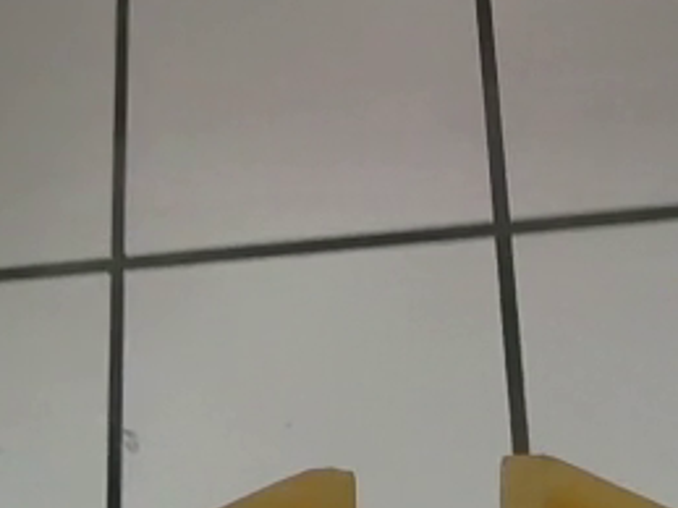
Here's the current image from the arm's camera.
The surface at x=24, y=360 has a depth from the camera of 11in.
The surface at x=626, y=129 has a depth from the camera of 10in.
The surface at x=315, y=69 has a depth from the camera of 11in.
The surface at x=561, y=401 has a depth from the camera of 9in.
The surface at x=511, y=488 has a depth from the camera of 3in.
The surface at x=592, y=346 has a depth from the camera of 9in.
